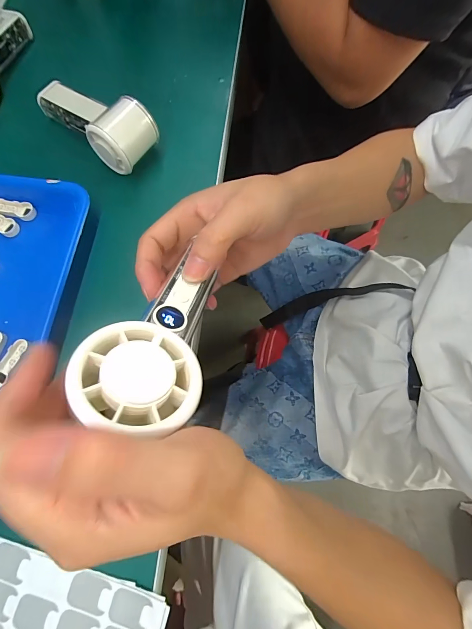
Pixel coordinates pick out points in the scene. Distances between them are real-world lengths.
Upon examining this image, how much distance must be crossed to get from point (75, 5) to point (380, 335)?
0.639 m

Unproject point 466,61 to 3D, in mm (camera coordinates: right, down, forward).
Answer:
(327, -361, 473)

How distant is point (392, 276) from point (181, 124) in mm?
345

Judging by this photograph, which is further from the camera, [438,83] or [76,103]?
[438,83]

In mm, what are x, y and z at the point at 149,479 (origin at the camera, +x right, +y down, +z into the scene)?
(-28, 53, 99)

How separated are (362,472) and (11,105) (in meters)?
0.674

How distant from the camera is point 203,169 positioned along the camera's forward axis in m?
0.401

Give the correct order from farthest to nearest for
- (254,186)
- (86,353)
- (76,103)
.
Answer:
(76,103) > (254,186) > (86,353)

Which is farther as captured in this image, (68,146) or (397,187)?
(68,146)

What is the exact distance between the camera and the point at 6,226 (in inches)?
13.46

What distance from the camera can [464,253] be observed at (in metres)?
0.328

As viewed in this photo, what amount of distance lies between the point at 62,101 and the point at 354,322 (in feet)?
1.477

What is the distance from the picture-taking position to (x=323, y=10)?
367 millimetres

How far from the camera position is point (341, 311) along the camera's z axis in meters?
0.463

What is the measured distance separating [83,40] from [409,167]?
47.1 cm

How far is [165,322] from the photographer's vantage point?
0.172 meters

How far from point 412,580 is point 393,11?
488 millimetres

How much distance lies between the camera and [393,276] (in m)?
0.449

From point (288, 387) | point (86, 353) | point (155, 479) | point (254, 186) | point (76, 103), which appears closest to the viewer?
point (155, 479)

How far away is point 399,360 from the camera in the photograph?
1.299ft

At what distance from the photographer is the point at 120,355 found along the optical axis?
139 millimetres

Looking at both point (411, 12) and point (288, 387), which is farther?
point (288, 387)

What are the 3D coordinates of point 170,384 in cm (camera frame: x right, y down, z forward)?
(-2.9, 3.2, 13.9)
